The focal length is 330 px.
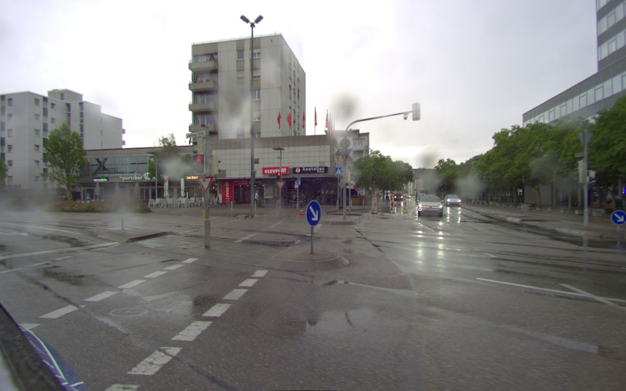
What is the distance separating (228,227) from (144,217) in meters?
11.4

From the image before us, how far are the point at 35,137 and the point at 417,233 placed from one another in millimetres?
71997

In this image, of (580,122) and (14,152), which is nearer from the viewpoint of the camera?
(580,122)

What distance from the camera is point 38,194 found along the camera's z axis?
5283 cm

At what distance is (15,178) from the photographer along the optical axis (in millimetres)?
58739

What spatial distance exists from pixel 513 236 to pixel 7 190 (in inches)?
3074

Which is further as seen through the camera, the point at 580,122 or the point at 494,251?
the point at 580,122

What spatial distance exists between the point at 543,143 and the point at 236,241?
1609 inches

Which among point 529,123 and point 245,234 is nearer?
point 245,234

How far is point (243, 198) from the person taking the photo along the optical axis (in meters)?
44.6

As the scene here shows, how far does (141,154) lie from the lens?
149ft

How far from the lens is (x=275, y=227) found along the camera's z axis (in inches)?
624

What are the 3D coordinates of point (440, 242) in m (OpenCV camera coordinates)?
(4.47, 1.57, 10.94)

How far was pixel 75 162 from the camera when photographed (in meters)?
42.7

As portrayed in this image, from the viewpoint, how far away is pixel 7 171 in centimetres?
4925

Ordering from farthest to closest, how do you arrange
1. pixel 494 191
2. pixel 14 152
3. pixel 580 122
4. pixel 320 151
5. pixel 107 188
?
pixel 494 191
pixel 14 152
pixel 107 188
pixel 580 122
pixel 320 151

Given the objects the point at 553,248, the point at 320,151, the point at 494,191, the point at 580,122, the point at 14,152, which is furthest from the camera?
the point at 494,191

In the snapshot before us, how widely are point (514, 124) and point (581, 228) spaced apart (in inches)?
1729

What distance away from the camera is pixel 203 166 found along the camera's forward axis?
1668 inches

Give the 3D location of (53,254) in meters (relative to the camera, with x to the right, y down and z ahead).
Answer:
(-6.99, 1.62, 8.95)

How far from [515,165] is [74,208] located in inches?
2060

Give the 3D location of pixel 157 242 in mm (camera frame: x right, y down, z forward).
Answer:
(-5143, 1584, 11105)

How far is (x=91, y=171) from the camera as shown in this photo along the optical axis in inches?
1864
